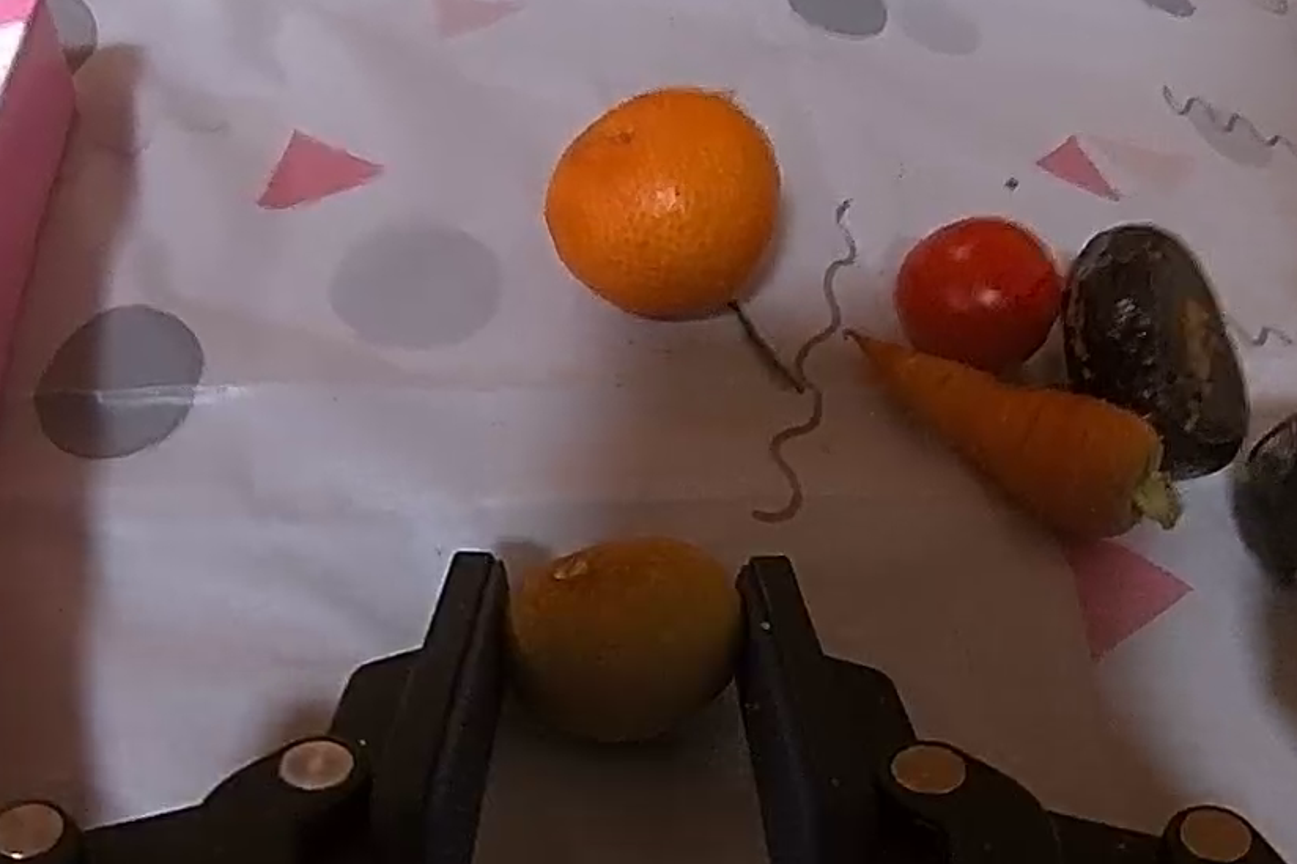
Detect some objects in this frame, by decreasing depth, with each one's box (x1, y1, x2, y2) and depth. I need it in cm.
red tomato: [896, 217, 1062, 373]; 15.8 cm
orange fruit: [545, 88, 779, 318]; 15.3 cm
dark avocado: [1062, 223, 1250, 478]; 14.4 cm
orange carrot: [850, 332, 1181, 540]; 13.5 cm
orange fruit: [508, 538, 741, 743]; 10.4 cm

